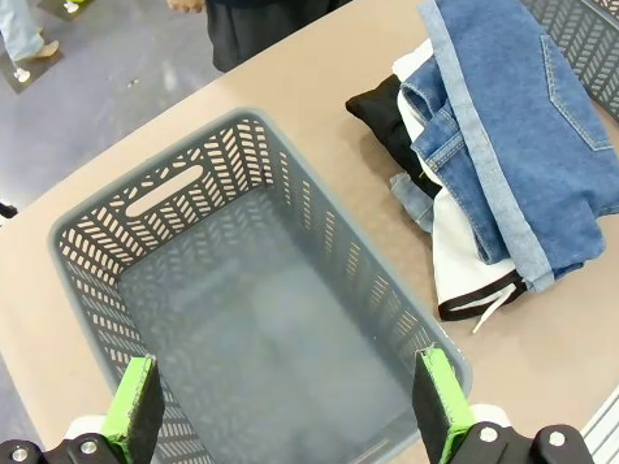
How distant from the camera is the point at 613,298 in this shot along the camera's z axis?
444 mm

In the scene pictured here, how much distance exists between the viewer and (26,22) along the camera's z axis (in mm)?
1585

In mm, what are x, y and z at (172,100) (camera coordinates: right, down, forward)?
(-517, -499, 1684)

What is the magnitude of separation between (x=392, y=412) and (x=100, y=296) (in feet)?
0.958

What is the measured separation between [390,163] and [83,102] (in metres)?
1.630

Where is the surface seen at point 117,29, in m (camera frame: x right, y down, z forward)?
(-0.864, -0.924, 1.877)

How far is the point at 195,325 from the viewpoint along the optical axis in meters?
0.454

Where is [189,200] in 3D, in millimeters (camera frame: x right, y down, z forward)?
(-120, -31, 459)

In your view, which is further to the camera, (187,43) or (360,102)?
(187,43)

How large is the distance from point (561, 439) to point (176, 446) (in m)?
0.327

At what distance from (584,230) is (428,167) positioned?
0.508 feet

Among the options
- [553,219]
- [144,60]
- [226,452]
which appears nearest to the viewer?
[553,219]

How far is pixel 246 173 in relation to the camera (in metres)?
0.480

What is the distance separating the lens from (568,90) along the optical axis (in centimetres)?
38.9

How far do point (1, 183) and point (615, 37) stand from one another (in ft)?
6.419

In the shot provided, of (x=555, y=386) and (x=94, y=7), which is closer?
(x=555, y=386)

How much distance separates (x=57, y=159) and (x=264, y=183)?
1457mm

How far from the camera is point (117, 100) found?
1.702 metres

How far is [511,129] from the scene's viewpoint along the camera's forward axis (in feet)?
1.269

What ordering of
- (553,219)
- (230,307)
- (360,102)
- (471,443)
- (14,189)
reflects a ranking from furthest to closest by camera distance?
(14,189)
(360,102)
(230,307)
(553,219)
(471,443)

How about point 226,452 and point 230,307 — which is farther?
point 230,307

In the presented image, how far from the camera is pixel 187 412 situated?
16.52 inches

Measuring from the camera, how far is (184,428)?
0.390m
